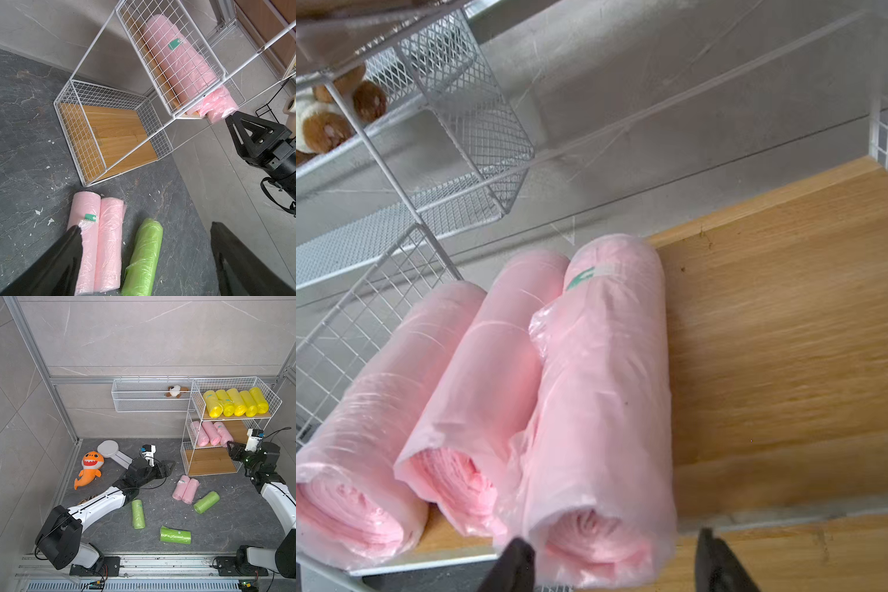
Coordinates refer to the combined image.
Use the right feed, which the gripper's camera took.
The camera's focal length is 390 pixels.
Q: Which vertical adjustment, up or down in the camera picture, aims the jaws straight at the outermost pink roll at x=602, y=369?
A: up
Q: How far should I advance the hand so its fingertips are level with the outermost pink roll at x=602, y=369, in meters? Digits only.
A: 0.05
